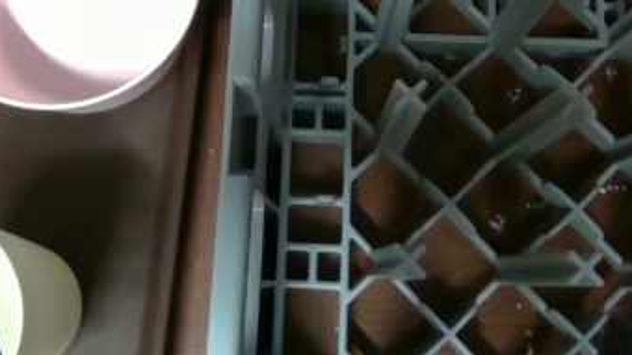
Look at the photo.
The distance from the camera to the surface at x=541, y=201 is 0.28 metres.
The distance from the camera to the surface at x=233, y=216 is 0.18 metres.
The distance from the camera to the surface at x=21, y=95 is 0.25 metres.
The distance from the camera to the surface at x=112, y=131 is 0.28 metres.
